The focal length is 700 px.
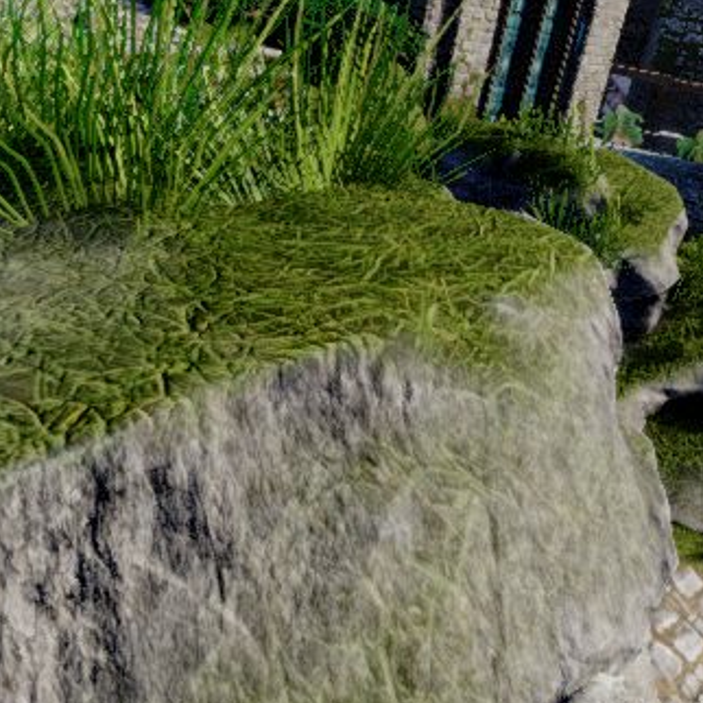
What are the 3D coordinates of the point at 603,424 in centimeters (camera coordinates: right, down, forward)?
(66, 18, 183)

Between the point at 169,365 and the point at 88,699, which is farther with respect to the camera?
the point at 169,365

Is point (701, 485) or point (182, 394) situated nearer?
point (182, 394)

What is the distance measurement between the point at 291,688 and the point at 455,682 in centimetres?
34

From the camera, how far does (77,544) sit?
1.02m

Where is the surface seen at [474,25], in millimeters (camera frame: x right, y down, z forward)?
(2131, -5616, 11236)

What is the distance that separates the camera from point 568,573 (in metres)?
1.63

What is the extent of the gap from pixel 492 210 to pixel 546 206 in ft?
21.2

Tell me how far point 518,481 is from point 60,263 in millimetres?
1145

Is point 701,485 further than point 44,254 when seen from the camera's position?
Yes

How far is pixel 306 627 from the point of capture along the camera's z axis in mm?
1245

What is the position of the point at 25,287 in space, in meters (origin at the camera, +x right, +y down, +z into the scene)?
(-0.67, -0.14, 1.50)

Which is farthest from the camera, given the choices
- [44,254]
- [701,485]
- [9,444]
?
[701,485]

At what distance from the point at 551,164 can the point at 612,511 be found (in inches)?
306

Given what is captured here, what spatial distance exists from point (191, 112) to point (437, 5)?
991 centimetres

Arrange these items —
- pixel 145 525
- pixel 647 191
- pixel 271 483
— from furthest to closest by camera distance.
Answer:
pixel 647 191 → pixel 271 483 → pixel 145 525

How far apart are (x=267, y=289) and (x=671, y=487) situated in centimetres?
749

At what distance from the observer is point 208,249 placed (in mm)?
1702

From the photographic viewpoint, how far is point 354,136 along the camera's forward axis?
2.44m

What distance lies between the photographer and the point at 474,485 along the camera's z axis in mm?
1512

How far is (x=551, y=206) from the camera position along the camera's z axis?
26.8 ft

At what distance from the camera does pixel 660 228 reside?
27.7ft

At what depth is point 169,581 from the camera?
112 cm
